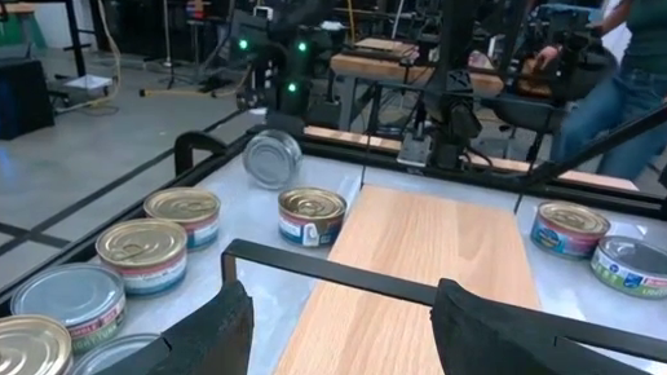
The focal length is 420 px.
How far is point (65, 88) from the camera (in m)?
4.47
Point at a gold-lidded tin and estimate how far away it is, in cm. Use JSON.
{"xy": [12, 351], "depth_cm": 29.7}
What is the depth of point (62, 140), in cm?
355.3
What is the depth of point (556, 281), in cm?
51.1
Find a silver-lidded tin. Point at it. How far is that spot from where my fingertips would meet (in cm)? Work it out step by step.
Where the fingertips would meet: at (341, 305), depth ≈ 11.0 cm
Silver-lidded tin: at (270, 157), depth ≈ 65.2 cm
Forward = object depth - fingertip depth = 65.2 - 11.0 = 54.2 cm
Right of the fingertips ≈ -6.0 cm
Down from the fingertips ≈ -13.6 cm
Straight-line distance = √(forward² + right² + down²) = √(54.2² + (-6.0)² + (-13.6)²) = 56.2 cm
